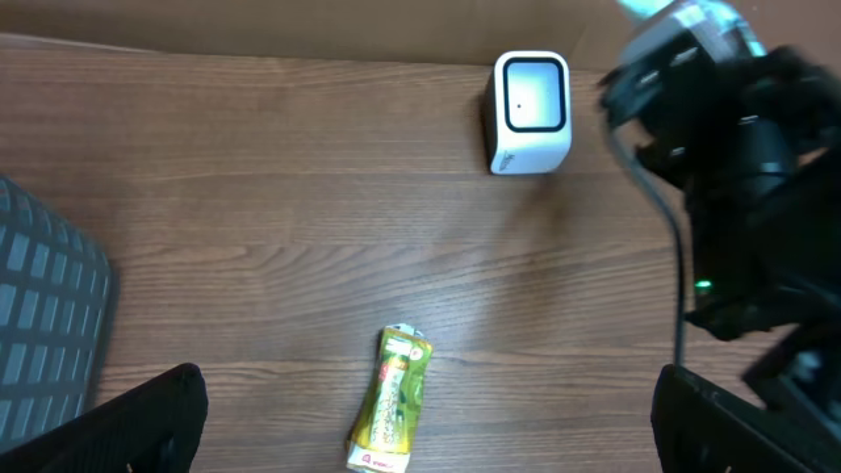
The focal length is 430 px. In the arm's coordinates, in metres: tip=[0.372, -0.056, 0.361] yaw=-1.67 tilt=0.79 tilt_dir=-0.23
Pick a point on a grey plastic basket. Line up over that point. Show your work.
Grey plastic basket: pixel (59, 287)
Going straight down, the gripper lands at: (373, 383)
Error right in the image ≈ -0.252 m
Error up in the image ≈ 0.068 m
Image right, in the arm's axes = (cos(yaw), sin(yaw)) = (cos(-1.67), sin(-1.67)) = (-0.099, -0.995)
Image up, in the arm's axes = (-sin(yaw), cos(yaw)) = (0.995, -0.099)
Move = error right · image right + error up · image up = -0.252 · (-0.099, -0.995) + 0.068 · (0.995, -0.099) = (0.093, 0.244) m
New position = tip + move = (0.372, -0.056) + (0.093, 0.244) = (0.465, 0.188) m
Length of the move = √(0.093² + 0.244²) = 0.261 m
Lined up before the move (within 0.02 m)? 0.261 ≥ 0.02, so no
